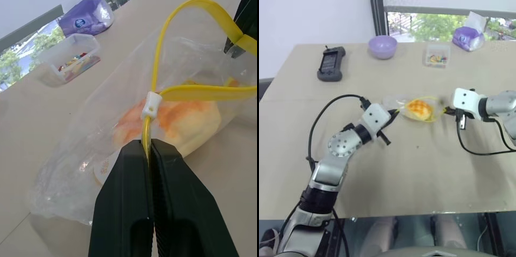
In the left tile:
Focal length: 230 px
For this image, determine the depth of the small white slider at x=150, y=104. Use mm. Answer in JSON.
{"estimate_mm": 100}
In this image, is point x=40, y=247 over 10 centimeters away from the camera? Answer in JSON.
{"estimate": true}
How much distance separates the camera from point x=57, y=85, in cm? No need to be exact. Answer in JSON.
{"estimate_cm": 46}
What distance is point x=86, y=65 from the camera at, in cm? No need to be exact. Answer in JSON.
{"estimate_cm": 47}
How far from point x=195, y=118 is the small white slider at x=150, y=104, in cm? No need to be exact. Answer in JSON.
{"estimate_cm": 8}
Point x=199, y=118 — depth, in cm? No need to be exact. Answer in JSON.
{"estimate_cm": 17}
